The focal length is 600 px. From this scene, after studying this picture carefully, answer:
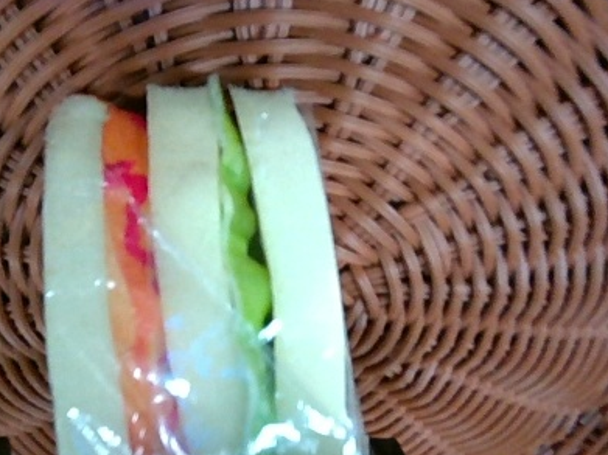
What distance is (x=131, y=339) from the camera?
93mm

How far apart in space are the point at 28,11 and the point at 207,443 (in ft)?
0.289

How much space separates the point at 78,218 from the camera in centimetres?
9.6

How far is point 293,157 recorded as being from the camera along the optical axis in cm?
10.6

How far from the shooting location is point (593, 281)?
0.159 m

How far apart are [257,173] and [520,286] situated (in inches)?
3.36

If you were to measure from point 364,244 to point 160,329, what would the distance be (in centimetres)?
6.4

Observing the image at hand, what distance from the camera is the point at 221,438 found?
0.095 m

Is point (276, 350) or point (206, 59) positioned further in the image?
point (206, 59)

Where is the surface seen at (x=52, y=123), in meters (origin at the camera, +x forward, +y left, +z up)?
(0.107, 0.046, 0.019)

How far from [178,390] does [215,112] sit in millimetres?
48

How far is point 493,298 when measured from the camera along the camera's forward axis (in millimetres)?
158

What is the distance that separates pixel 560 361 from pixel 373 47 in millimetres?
104

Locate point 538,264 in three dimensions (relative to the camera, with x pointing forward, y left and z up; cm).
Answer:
(15.4, -5.7, -0.9)

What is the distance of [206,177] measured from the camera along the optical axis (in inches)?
3.92

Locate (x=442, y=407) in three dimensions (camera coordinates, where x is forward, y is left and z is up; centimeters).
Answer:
(17.8, -4.0, -5.2)

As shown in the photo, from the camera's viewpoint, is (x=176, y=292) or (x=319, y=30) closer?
(x=176, y=292)

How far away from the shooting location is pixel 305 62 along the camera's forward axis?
124 mm

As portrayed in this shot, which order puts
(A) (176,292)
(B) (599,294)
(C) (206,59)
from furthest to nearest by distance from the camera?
(B) (599,294) > (C) (206,59) > (A) (176,292)

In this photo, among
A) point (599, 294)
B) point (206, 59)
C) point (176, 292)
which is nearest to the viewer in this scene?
point (176, 292)

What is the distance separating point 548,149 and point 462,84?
0.026m

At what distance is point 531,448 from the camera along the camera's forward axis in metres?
0.189

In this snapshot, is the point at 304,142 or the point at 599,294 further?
the point at 599,294
